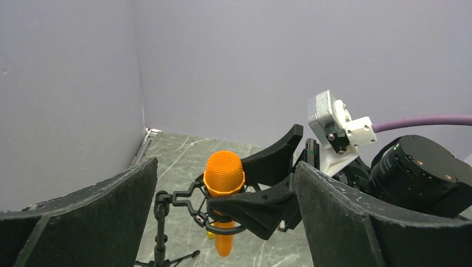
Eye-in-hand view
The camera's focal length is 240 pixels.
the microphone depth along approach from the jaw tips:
0.06m.
